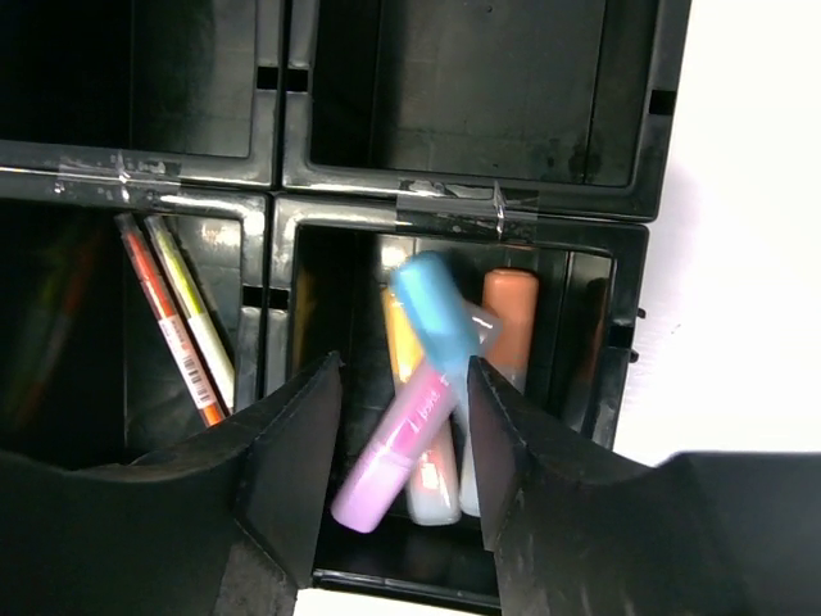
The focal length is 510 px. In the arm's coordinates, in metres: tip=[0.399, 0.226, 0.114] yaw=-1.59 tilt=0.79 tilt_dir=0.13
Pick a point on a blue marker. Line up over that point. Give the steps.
Blue marker: pixel (440, 329)
Going straight down, the gripper lands at: (427, 341)
Error right in the picture ~ 0.005 m
Error up in the picture ~ 0.005 m
Picture right, in the arm's axes = (cos(yaw), sin(yaw)) = (cos(-1.59), sin(-1.59)) = (-0.019, -1.000)
Picture up, in the arm's axes = (-sin(yaw), cos(yaw)) = (1.000, -0.019)
Move = error right * picture right + error up * picture up = 0.005 * (-0.019, -1.000) + 0.005 * (1.000, -0.019) = (0.005, -0.005) m
Target = tip + move = (0.399, 0.226) + (0.005, -0.005) = (0.404, 0.221) m
Length of the move = sqrt(0.005**2 + (-0.005)**2) = 0.007 m
Lined up before moving (within 0.02 m)? 0.007 < 0.02, so yes
